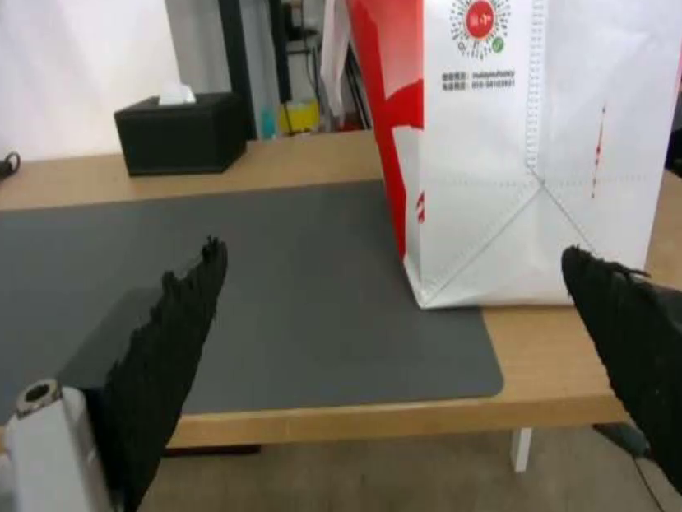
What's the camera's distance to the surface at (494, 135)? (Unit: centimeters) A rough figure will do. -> 33 cm
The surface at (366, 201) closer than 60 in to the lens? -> Yes
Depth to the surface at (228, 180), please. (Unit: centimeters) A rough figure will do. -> 73 cm
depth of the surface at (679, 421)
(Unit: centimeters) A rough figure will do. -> 8 cm
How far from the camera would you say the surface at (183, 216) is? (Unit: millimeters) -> 630 mm
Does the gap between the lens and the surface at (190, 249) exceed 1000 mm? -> No
